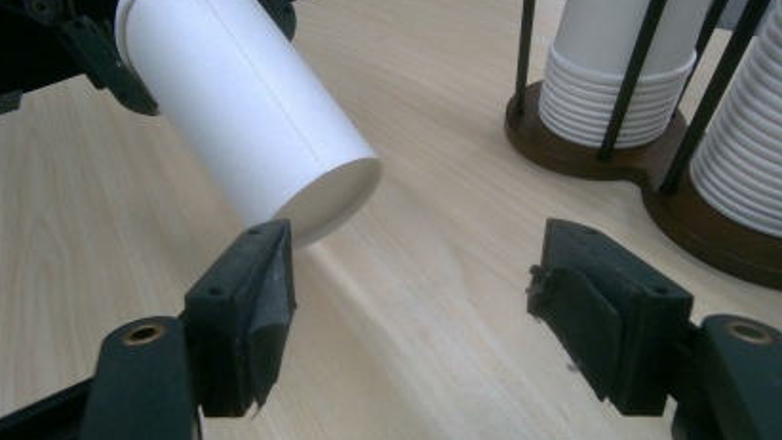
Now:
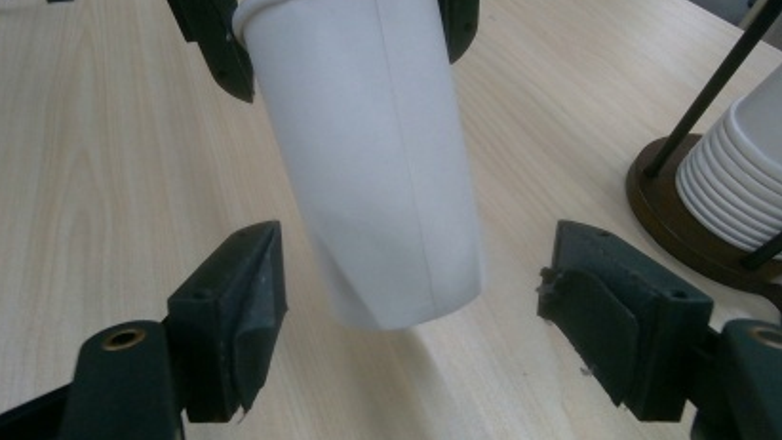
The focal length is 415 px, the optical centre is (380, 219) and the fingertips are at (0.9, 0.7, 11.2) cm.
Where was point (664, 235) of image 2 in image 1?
[538, 155]
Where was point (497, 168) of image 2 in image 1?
[396, 143]
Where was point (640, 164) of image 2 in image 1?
[509, 110]
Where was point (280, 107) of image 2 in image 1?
[169, 98]
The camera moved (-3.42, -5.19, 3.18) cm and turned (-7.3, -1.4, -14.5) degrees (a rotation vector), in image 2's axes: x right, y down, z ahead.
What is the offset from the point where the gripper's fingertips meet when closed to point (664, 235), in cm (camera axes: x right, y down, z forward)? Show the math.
Match in image 1: (538, 155)
Lens distortion: small
Without the rotation = (538, 155) rotated by (7.3, 1.4, 14.5) degrees = (571, 144)
Parallax in x = 571 - 664 = -93 px
Pixels from centre = 571 - 380 = 191 px
Depth = (focal length · move right - pixels from centre · move ahead) / parallax = (415 · (-3.42) - 191 · 3.18) / (-93) = (-1419.3 - 607.38) / (-93) = -2026.68 / (-93) = 21.8 cm
Right of the camera ≈ 15.1 cm
Down from the camera ≈ 0.9 cm
From the fingertips = (right, down, depth) - fingertips = (15.1, 0.9, 21.8) - (0.9, 0.7, 11.2) = (14.2, 0.2, 10.6) cm
Is that point where the fingertips would close? no
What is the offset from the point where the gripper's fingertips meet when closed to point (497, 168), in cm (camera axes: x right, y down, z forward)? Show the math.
Match in image 1: (396, 143)
Lens distortion: small
Without the rotation = (396, 143) rotated by (7.3, 1.4, 14.5) degrees = (433, 95)
Parallax in y = 95 - 168 = -73 px
Pixels from centre = 95 - 219 = -124 px
Depth = (focal length · move down - pixels from centre · move ahead) / parallax = (415 · (-5.19) - (-124) · 3.18) / (-73) = (-2153.85 - (-394.32)) / (-73) = -1759.53 / (-73) = 24.1 cm
Right of the camera = (x - centre x) · depth / focal length = (497 - 380) · 24.1 / 415 = 6.8 cm
Down from the camera = (y - centre y) · depth / focal length = (168 - 219) · 24.1 / 415 = -3.0 cm
From the fingertips = (right, down, depth) - fingertips = (6.8, -3.0, 24.1) - (0.9, 0.7, 11.2) = (5.9, -3.7, 12.9) cm
Is that point where the fingertips would close? no
